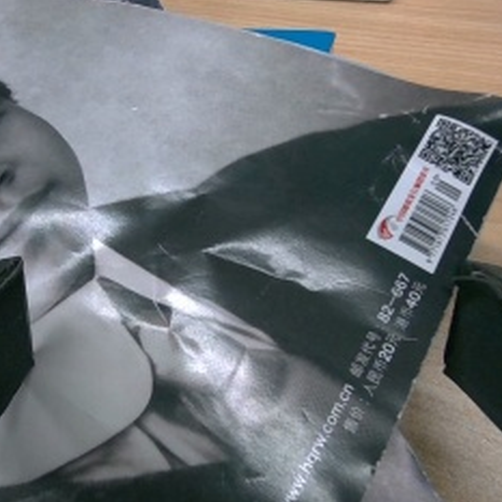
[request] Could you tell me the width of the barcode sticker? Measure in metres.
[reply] Approx. 0.014 meters.
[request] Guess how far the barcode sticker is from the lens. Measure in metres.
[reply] Approx. 0.098 meters.
